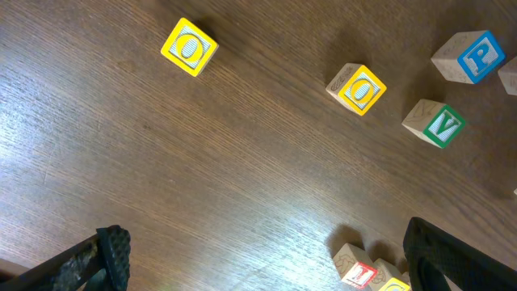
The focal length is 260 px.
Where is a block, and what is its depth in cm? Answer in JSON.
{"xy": [356, 87], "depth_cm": 21.2}
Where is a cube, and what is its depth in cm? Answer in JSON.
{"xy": [469, 56], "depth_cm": 21.0}
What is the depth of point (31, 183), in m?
0.246
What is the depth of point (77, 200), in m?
0.256
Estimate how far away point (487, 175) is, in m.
0.287
